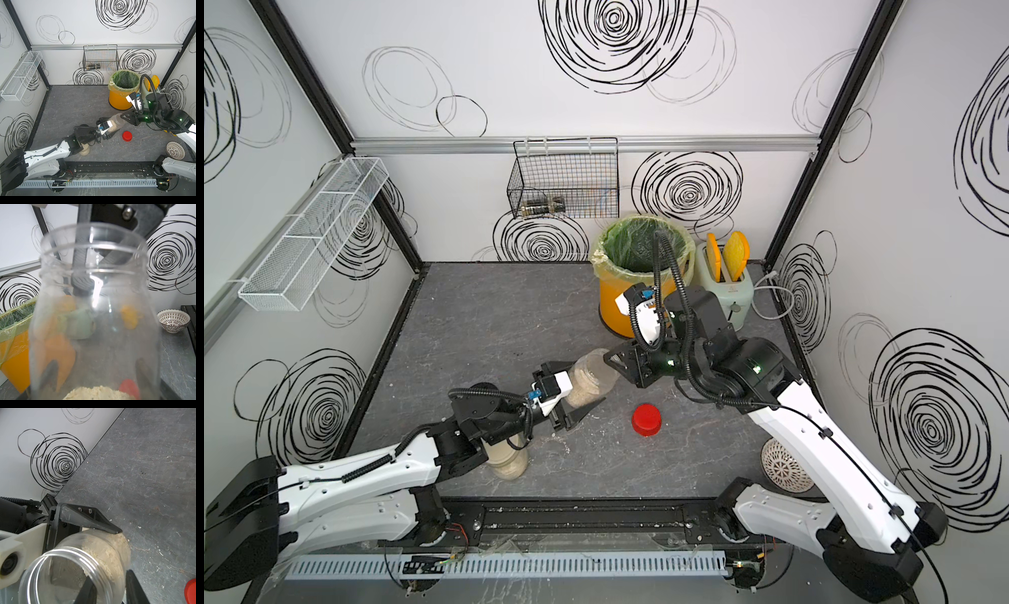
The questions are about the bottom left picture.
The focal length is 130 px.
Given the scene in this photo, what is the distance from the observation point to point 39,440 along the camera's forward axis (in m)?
0.639

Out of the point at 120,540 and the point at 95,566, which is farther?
the point at 120,540

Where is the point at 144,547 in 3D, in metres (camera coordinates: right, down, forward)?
(0.149, 0.120, 0.400)

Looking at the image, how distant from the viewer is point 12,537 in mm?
142

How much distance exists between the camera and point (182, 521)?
365 millimetres

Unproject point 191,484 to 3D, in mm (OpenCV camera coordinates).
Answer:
(300, -63, 383)

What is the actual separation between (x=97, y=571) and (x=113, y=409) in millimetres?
865

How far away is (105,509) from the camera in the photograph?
20.90 inches

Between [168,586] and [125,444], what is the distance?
54.7 cm

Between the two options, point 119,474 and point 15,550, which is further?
point 119,474

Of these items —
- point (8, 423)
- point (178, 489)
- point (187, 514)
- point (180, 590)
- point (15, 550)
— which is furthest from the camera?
point (8, 423)

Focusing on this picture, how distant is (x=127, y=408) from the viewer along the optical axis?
691 millimetres

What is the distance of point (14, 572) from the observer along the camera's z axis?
0.130 meters

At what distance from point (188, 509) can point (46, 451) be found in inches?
26.27

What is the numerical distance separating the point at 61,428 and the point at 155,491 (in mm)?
538

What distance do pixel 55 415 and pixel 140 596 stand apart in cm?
73.7

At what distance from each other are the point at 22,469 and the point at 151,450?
23.76 inches

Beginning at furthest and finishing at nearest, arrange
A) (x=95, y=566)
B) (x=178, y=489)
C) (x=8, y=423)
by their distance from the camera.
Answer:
(x=8, y=423), (x=178, y=489), (x=95, y=566)

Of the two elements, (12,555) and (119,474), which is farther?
(119,474)

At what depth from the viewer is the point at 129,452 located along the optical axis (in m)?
0.569

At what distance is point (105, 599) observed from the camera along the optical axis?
8.6cm

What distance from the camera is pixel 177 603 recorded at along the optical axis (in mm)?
313

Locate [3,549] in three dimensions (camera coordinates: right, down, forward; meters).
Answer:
(-0.078, 0.034, 0.119)
